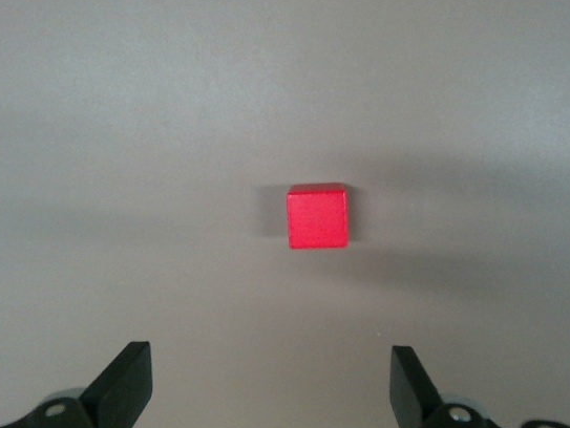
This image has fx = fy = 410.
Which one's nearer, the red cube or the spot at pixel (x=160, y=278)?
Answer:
The red cube
